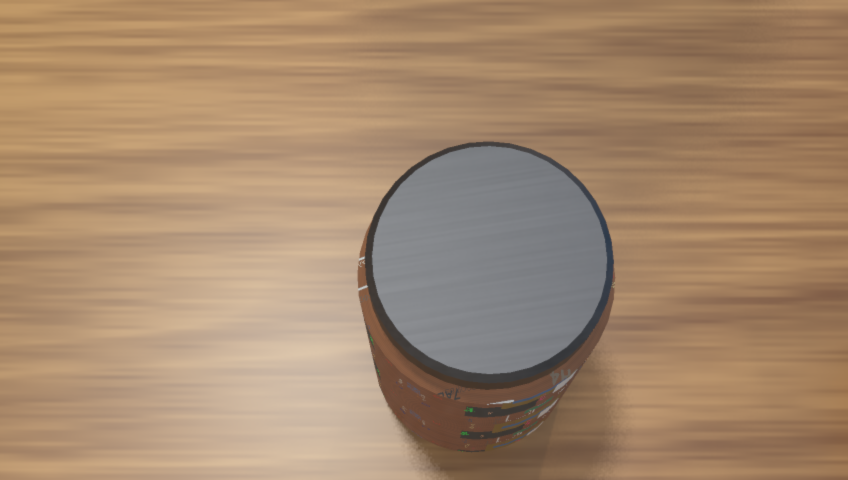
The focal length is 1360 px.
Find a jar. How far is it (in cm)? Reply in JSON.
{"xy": [483, 292], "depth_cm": 34.1}
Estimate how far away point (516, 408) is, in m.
0.370
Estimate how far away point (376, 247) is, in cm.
34.4
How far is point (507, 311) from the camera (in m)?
0.340
